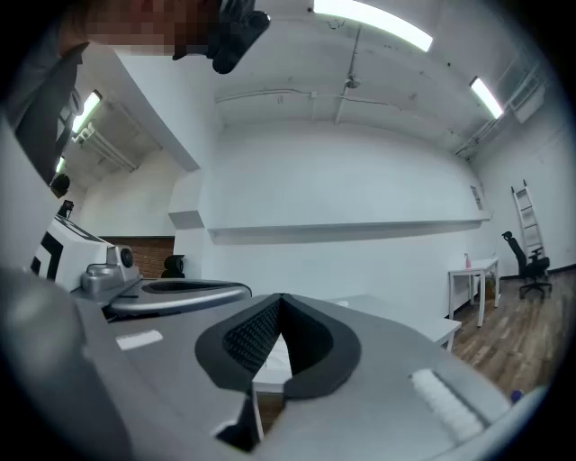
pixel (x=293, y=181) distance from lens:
144 cm
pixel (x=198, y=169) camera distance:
132 cm
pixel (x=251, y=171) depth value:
149 cm
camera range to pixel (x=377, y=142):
159 cm
